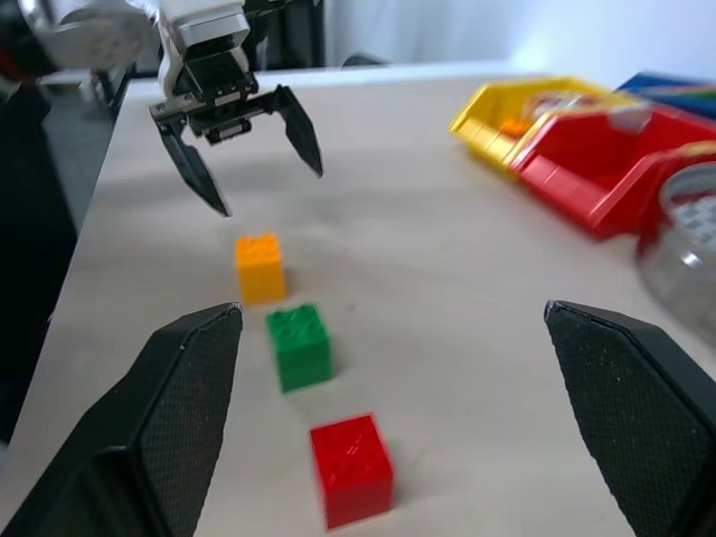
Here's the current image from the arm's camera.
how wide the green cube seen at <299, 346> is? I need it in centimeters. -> 3.0
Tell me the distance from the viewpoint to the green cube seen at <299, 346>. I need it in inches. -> 9.2
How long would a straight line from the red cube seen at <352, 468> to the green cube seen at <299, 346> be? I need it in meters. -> 0.072
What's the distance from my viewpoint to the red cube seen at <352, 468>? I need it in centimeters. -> 18.1
